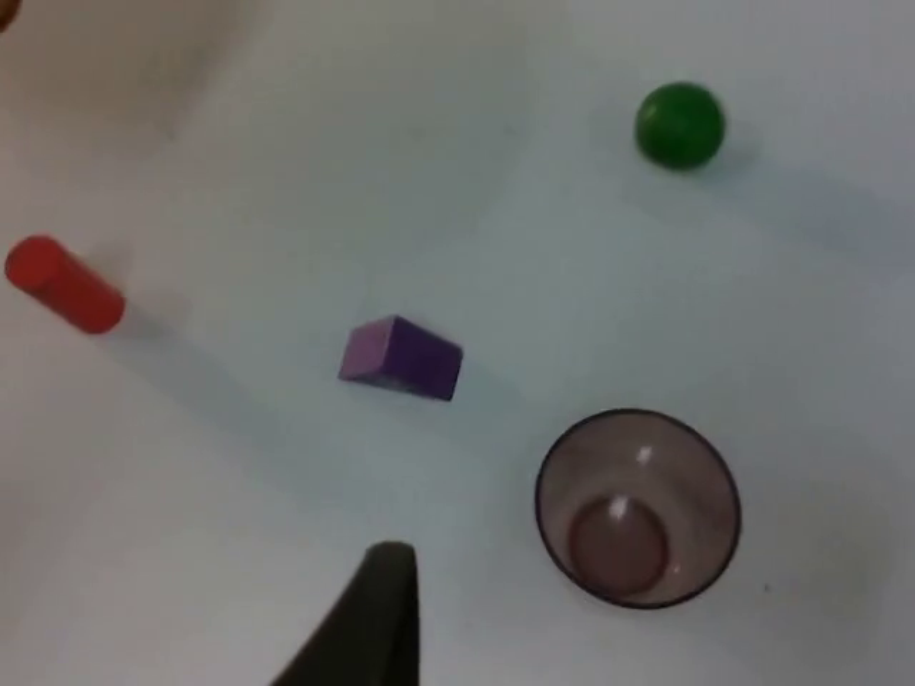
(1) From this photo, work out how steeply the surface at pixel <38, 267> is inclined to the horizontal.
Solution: 5 degrees
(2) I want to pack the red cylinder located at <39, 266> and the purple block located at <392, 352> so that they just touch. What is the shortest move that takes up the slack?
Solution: 12 centimetres
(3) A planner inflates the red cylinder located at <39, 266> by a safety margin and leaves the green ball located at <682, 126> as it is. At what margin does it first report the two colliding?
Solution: 28 centimetres
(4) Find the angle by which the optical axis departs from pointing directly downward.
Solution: 24 degrees
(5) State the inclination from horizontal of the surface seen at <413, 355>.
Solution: 47 degrees
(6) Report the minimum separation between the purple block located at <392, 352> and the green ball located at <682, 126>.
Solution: 14 centimetres
